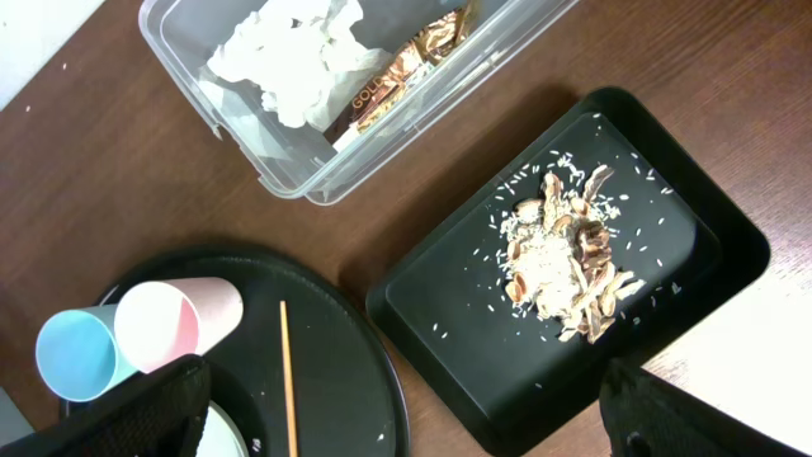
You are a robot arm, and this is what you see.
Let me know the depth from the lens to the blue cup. 34.6 centimeters
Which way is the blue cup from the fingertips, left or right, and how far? left: 27.3 centimeters
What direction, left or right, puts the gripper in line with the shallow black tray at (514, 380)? right
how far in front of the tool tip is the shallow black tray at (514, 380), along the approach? 20.7 centimeters
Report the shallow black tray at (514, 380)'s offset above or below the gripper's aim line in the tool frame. down: 20.7 centimeters
